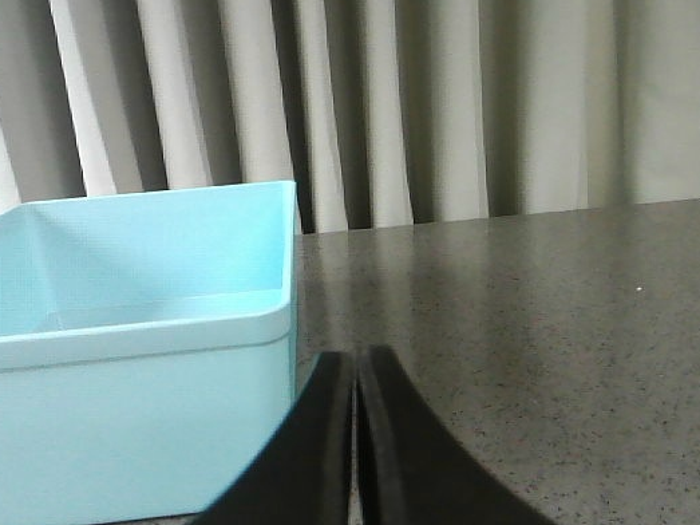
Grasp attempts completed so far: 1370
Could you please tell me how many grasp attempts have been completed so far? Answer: 1370 grasp attempts
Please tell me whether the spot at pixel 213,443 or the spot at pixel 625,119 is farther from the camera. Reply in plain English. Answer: The spot at pixel 625,119, I'd say.
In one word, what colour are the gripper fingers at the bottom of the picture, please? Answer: Black
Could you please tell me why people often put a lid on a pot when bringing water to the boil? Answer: A lid keeps the heat in, so the water boils sooner.
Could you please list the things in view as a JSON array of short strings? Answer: ["light blue open container", "pale curtain", "speckled grey-brown surface", "dark gripper fingers"]
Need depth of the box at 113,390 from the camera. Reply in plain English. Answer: Estimated at 29 cm.
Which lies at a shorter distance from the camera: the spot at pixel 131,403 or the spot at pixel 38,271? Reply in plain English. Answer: That would be the spot at pixel 131,403.
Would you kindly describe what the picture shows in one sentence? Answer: A dark gripper points over a speckled surface beside an open light blue container, with a pale pleated curtain behind.
